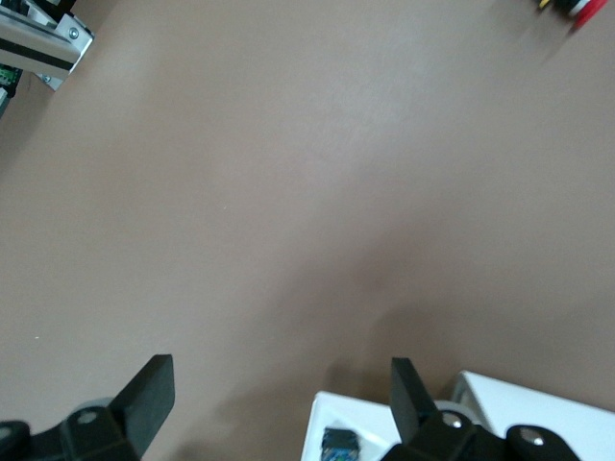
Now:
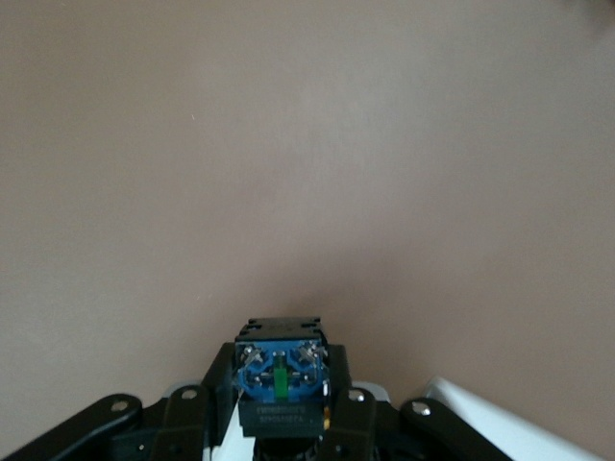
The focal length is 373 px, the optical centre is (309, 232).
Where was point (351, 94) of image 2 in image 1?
[343, 156]
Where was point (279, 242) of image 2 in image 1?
[315, 286]
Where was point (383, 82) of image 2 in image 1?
[367, 139]
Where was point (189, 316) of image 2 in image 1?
[262, 354]
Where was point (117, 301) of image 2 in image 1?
[207, 353]
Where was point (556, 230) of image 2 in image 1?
[547, 226]
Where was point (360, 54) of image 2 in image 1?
[342, 121]
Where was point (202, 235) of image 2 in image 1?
[255, 293]
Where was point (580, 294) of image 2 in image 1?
[581, 275]
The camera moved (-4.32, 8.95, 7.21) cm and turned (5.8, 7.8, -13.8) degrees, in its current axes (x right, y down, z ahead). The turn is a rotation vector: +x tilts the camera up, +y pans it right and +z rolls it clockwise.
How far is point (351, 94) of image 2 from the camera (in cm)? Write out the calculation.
In image 1: (343, 156)
Lens distortion: small
With the camera's turn undone = (343, 156) rotated by (-5.8, -7.8, 13.8) degrees = (305, 199)
Parallax in y = 199 - 94 = 105 px
Pixels from centre = 199 - 232 = -33 px
Depth = (focal length * move down - pixels from centre * move ahead) / parallax = (373 * 8.95 - (-33) * 7.21) / 105 = (3338.35 - (-237.93)) / 105 = 3576.28 / 105 = 34.1 cm
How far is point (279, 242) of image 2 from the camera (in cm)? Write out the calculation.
In image 1: (315, 286)
Lens distortion: small
With the camera's turn undone = (315, 286) rotated by (-5.8, -7.8, 13.8) degrees = (246, 319)
Parallax in y = 319 - 242 = 77 px
Pixels from centre = 319 - 232 = 87 px
Depth = (focal length * move down - pixels from centre * move ahead) / parallax = (373 * 8.95 - 87 * 7.21) / 77 = (3338.35 - 627.27) / 77 = 2711.08 / 77 = 35.2 cm
